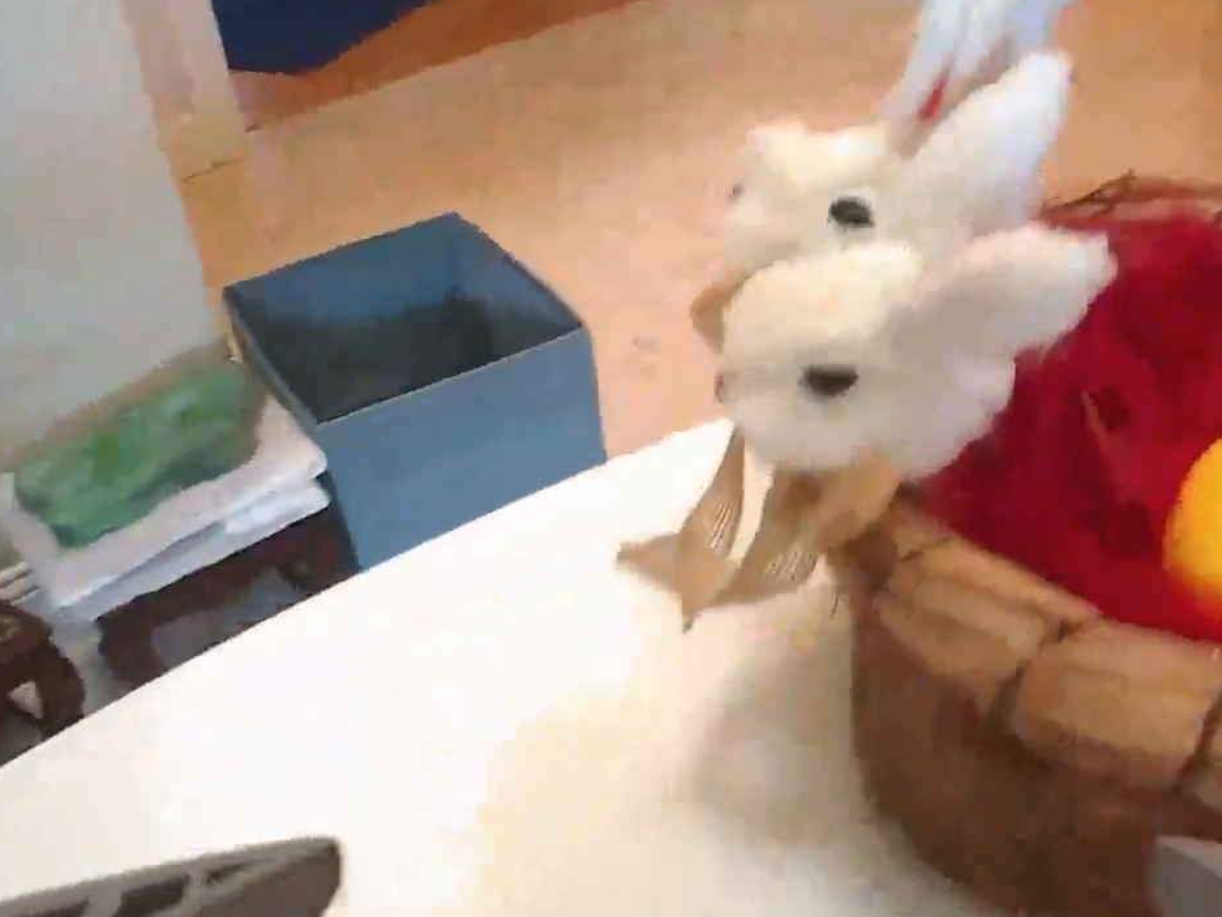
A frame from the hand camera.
Is the white plush bunny @ (878,343) more than 4 inches wide, edge to edge? Answer: No
